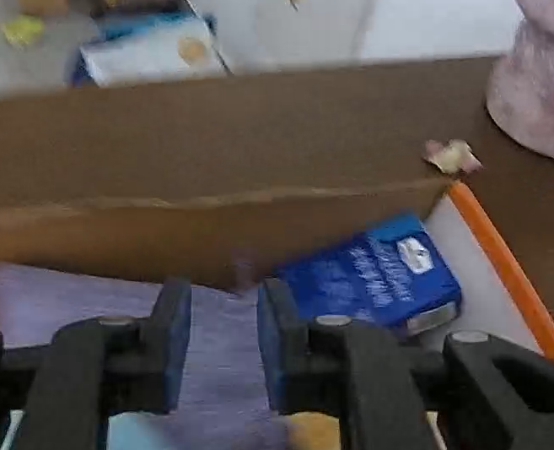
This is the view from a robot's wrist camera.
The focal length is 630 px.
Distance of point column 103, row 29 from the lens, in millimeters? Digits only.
1834
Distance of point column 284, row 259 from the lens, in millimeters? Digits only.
309
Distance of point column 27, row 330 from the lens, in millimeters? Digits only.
231
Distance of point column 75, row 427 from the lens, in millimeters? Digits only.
69
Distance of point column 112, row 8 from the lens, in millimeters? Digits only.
1865
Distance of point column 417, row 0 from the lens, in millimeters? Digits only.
923
